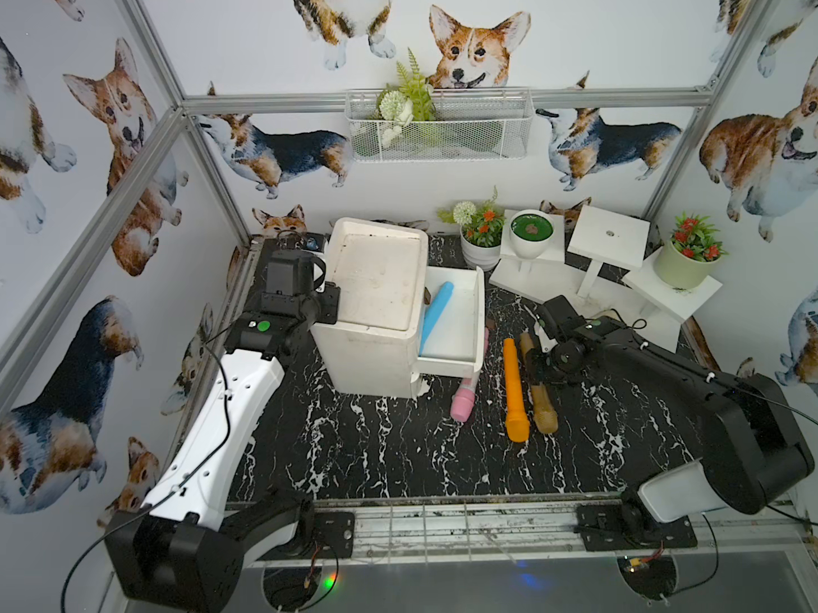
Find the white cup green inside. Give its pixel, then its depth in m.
(531, 231), 0.925 m
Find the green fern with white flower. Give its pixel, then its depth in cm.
(396, 111), 83.5 cm
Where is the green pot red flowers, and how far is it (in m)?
(683, 263), 0.845 m
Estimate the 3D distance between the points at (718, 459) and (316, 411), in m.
0.720
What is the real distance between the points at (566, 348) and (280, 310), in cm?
44.3
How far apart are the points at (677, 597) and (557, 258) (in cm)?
64.8
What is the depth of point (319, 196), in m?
1.110
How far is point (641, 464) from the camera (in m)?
0.835
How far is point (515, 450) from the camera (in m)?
0.851
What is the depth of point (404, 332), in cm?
73.7
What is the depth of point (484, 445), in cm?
85.6
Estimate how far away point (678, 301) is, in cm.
89.6
